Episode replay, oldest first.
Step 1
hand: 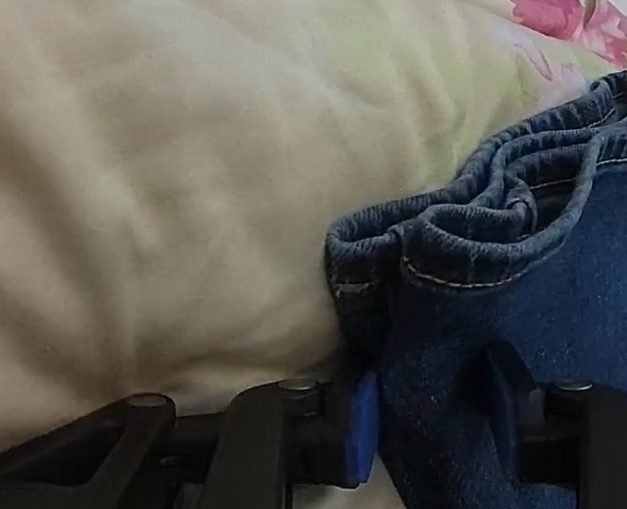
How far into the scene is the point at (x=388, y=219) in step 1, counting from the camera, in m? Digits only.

0.130

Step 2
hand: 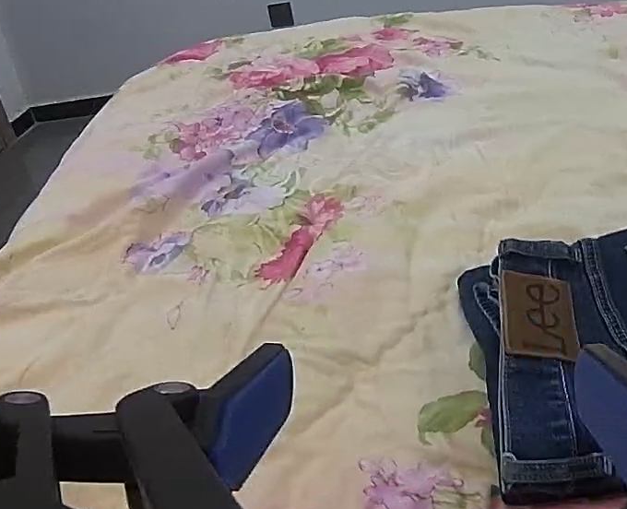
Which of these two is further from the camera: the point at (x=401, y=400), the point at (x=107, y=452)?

point at (x=401, y=400)

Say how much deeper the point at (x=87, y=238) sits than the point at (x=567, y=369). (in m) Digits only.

0.275

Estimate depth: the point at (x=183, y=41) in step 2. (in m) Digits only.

2.430

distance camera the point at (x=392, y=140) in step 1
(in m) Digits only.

0.137

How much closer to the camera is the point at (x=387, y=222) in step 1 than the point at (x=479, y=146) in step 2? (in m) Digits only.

0.559

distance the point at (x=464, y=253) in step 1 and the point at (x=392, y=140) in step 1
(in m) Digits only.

0.030

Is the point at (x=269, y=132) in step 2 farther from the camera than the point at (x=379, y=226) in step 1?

Yes

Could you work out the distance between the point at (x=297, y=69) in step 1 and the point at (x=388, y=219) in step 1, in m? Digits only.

0.033

